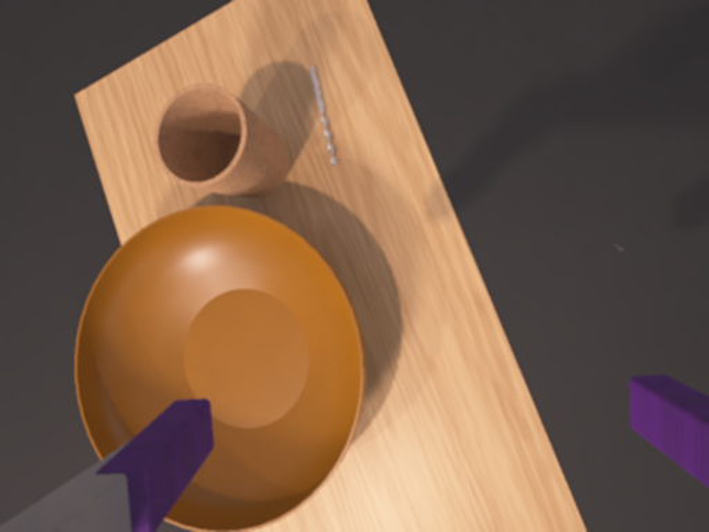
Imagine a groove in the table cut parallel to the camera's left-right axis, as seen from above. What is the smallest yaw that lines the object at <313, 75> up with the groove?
76°
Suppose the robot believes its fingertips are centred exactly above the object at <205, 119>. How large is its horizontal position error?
16.3 cm
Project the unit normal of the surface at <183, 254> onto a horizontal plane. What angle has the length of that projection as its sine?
37°
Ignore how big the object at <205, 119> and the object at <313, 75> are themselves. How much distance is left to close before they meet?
2.5 cm
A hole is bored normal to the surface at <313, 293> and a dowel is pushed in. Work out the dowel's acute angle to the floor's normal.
29°
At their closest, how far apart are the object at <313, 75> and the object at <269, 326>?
5.0 cm
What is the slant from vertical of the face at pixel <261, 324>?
90°
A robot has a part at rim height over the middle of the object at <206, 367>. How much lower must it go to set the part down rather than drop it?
4.0 cm
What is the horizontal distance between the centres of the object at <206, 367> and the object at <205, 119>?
11.5 cm
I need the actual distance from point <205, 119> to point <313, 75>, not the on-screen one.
6.8 cm
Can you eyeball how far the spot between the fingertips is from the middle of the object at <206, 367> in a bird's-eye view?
12.9 cm
